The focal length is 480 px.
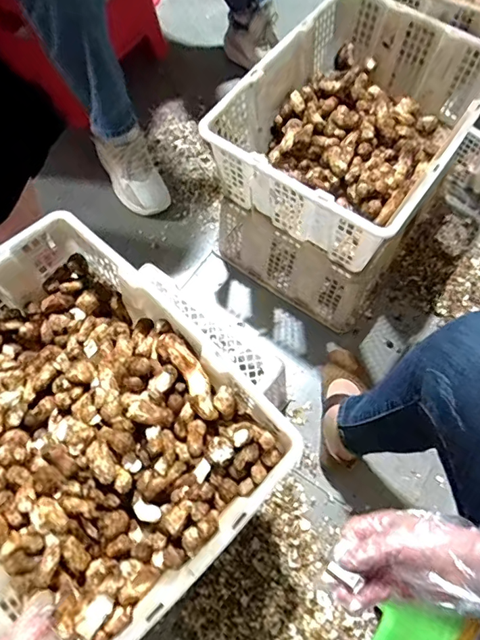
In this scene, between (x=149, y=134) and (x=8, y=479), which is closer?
(x=8, y=479)

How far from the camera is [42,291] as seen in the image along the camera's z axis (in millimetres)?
746

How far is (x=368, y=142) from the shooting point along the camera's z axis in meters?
0.949

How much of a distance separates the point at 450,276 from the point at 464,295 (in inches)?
2.09

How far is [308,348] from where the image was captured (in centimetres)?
95.3

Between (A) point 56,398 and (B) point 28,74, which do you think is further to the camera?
(B) point 28,74

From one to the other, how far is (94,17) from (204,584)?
94.7cm

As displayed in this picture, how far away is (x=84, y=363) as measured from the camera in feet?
2.209

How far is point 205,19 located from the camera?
154.1cm

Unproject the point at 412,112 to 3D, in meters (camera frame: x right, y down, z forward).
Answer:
(0.367, -0.440, 0.998)

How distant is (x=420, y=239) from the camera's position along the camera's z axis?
3.541 feet

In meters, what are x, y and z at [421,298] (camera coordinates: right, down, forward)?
(0.395, -0.046, 1.017)

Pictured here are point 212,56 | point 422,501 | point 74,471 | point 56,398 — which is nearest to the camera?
point 74,471

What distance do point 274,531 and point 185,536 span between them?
0.292 metres

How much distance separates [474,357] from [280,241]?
1.752ft

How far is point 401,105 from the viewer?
3.283 ft

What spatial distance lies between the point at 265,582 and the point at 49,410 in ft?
1.437

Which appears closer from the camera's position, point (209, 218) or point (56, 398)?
point (56, 398)

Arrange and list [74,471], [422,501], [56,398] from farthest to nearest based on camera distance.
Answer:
[422,501]
[56,398]
[74,471]

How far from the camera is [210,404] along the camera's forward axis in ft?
1.950

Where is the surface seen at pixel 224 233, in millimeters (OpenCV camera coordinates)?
(-31, -181, 1008)

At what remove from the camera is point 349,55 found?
3.548 feet

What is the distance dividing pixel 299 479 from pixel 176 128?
914 mm
